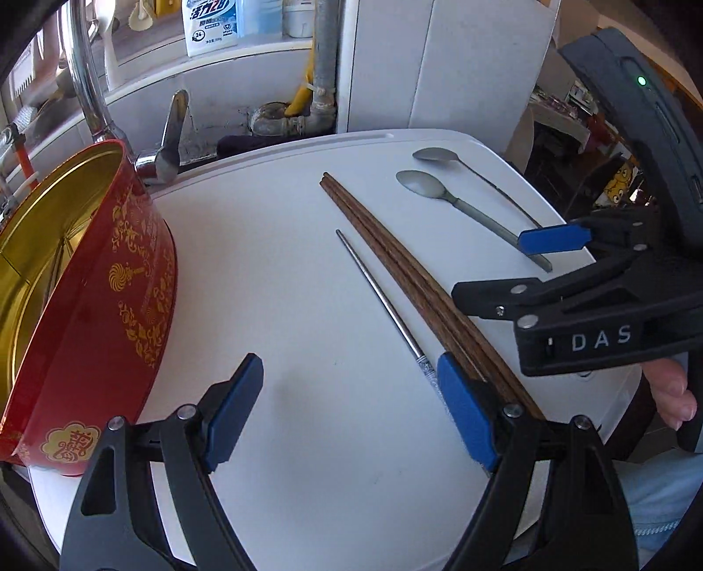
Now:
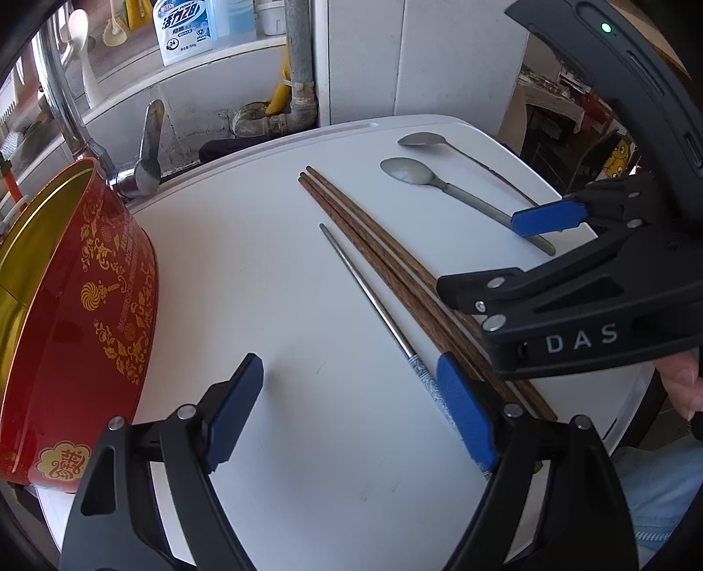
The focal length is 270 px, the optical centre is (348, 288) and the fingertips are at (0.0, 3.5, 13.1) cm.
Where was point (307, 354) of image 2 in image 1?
[319, 353]
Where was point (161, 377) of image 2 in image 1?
[174, 365]
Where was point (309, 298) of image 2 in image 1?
[325, 298]
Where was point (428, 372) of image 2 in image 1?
[433, 372]
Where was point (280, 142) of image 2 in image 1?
[300, 144]
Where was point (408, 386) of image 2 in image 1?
[416, 384]
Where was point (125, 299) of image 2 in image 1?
[149, 283]
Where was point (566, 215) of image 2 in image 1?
[571, 238]
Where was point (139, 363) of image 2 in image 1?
[156, 347]
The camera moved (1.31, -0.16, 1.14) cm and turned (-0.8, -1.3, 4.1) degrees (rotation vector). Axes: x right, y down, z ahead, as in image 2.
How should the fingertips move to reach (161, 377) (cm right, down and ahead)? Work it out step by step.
Same point in image 1: (174, 365)
Lens distortion: too large to triangulate
Estimated depth: about 12.0 cm
Right of the camera: about -10.7 cm
Down from the camera: about 5.1 cm
From the fingertips = (right, down, depth) - fingertips = (-10.7, 5.1, 12.0) - (0.0, 3.5, 13.1) = (-10.7, 1.6, -1.1) cm
Would the fingertips close on that exact spot? no
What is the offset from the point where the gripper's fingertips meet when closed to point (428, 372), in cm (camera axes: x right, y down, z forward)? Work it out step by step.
Same point in image 1: (433, 372)
Lens distortion: too large to triangulate
Estimated depth: about 12.2 cm
Right of the camera: about 3.8 cm
Down from the camera: about 4.1 cm
From the fingertips = (right, down, depth) - fingertips = (3.8, 4.1, 12.2) - (0.0, 3.5, 13.1) = (3.8, 0.6, -0.9) cm
Would the fingertips close on that exact spot? maybe
